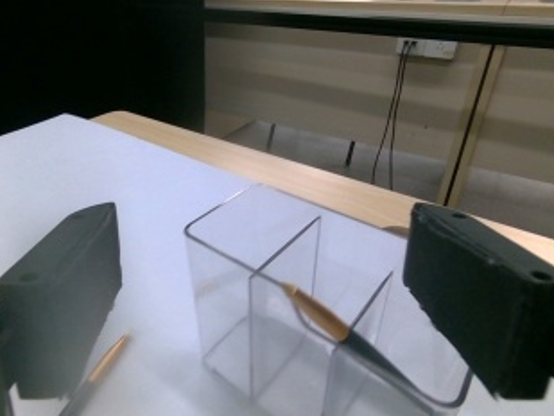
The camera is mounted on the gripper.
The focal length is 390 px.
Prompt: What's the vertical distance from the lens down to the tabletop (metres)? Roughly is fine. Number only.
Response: 0.21

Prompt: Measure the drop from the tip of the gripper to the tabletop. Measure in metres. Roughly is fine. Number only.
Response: 0.15

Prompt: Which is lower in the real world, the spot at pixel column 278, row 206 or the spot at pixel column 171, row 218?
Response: spot at pixel column 171, row 218

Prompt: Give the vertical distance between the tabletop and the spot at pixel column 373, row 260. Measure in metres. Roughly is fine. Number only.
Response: 0.08

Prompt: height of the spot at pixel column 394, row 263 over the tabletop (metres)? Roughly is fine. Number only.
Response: 0.09

